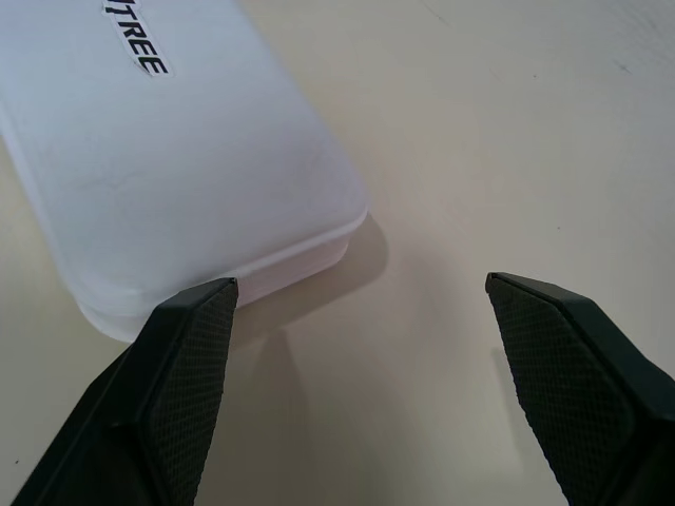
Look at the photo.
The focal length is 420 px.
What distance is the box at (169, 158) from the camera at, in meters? 0.102 meters
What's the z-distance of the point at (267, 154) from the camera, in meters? 0.110 meters
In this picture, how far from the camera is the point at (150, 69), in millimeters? 115 millimeters
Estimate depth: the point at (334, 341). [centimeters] 12.3 centimeters
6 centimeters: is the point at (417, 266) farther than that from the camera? yes
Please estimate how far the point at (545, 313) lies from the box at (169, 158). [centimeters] 9.0 centimeters
